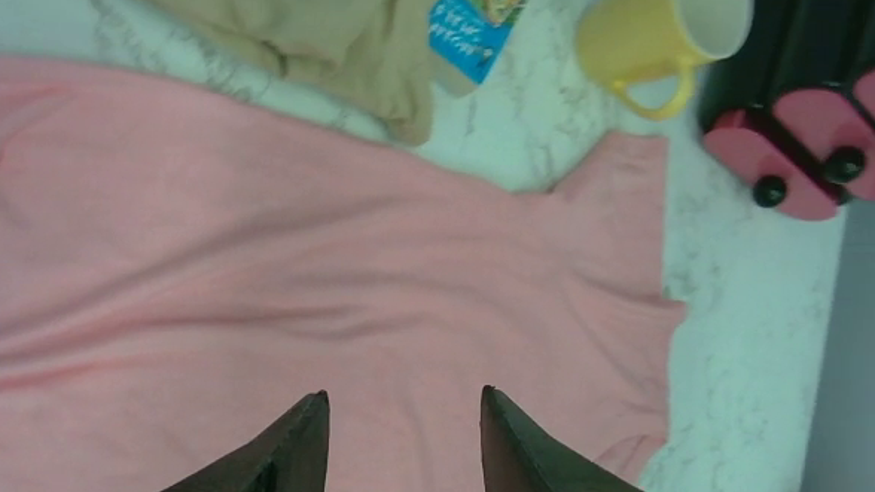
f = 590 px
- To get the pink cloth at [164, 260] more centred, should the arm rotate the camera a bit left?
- Yes
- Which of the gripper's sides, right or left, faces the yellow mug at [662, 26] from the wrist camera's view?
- Right
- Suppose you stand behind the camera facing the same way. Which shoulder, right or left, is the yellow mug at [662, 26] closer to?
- Right
